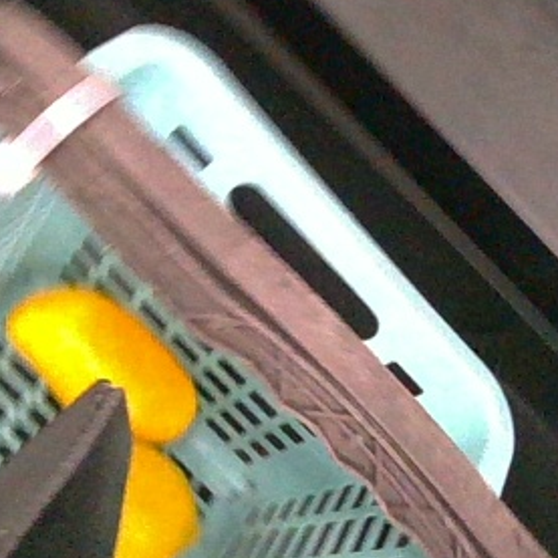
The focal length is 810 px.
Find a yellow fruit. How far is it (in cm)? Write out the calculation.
Pixel: (79, 339)
Endpoints: (32, 294), (176, 438)
Size in the image = sqrt((176 - 32)^2 + (438 - 294)^2) = 204 px
Actual size ≈ 11.6 cm
Distance = focal length * actual size / size in the image = 810 * 11.6 / 204 = 46.1 cm
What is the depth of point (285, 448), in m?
0.49
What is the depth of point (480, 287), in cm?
76.5
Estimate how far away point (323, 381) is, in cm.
20.1
